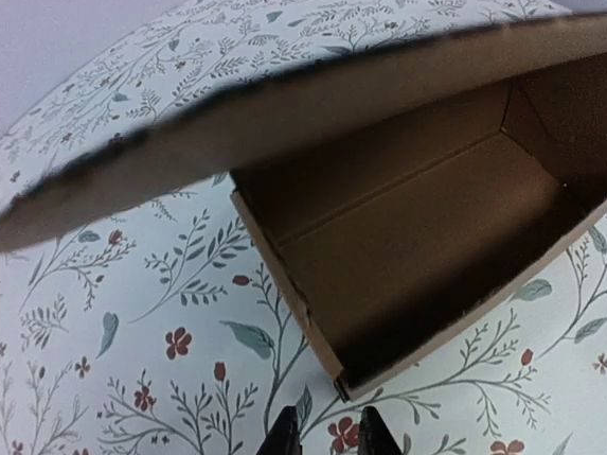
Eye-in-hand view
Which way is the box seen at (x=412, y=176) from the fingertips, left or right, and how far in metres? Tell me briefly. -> It's 0.047 m right.
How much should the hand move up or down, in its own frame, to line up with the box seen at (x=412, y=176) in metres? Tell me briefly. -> Looks like 0.034 m up.
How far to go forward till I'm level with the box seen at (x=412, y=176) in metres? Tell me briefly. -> Roughly 0.134 m ahead of the tips.
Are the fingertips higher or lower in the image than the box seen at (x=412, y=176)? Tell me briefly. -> The fingertips are lower in the image.
